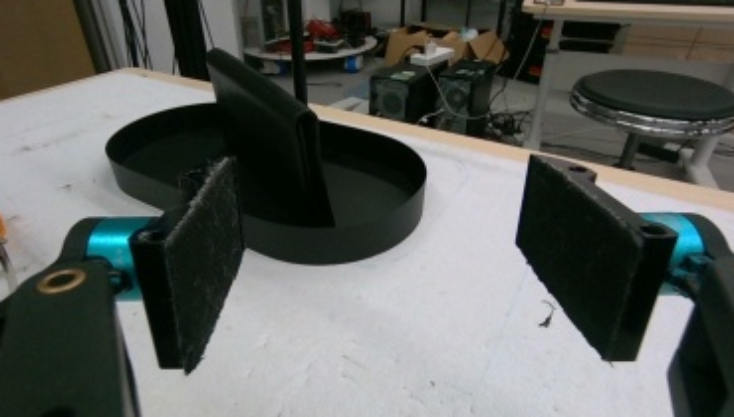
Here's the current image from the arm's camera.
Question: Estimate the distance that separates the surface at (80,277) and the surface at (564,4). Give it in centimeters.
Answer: 140.0 cm

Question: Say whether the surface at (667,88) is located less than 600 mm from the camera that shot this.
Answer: No

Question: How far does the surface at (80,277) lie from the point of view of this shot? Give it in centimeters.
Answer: 6.8 cm

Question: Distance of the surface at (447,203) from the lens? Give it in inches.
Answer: 13.5 in

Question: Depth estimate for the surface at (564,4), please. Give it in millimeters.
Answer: 1204 mm

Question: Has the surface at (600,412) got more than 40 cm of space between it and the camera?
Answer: No

